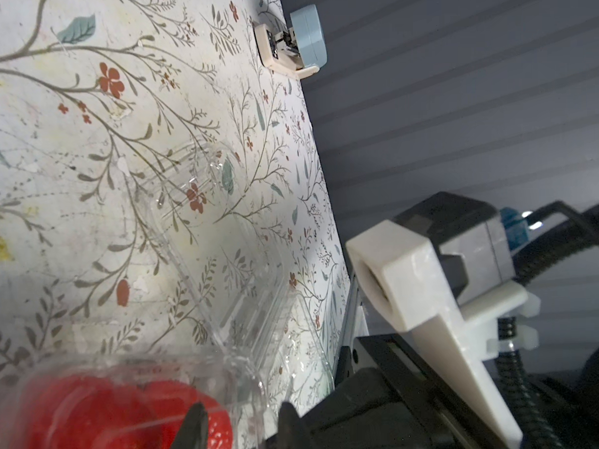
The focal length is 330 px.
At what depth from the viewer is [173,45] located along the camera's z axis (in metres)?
0.201

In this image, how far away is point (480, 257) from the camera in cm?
11.6

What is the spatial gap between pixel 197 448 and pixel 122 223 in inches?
3.88

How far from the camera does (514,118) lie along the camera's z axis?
54.7cm

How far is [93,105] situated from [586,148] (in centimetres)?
63.0

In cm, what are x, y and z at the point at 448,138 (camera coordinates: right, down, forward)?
(22.4, -12.4, 57.2)

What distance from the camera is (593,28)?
0.502 metres

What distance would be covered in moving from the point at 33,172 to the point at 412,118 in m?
0.559

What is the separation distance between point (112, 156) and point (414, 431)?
0.535 feet

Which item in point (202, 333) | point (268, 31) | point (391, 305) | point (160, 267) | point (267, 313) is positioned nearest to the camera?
point (391, 305)

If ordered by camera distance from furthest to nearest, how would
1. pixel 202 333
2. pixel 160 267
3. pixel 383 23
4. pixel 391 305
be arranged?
pixel 383 23 > pixel 202 333 > pixel 160 267 > pixel 391 305

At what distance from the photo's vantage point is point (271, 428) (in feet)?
0.774

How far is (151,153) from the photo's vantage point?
16.4 centimetres

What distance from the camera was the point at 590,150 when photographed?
0.542 m

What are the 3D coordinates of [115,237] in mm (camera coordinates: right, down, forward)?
(-80, 5, 133)

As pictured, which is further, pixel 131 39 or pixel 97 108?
pixel 131 39

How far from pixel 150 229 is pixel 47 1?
9.8 centimetres

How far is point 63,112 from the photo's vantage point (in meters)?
0.118

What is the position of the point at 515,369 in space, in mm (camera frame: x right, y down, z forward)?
(79, 51, 140)

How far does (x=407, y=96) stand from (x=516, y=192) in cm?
21.3

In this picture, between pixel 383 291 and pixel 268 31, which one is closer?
pixel 383 291

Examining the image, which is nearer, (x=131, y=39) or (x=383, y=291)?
(x=383, y=291)

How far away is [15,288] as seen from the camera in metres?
0.090
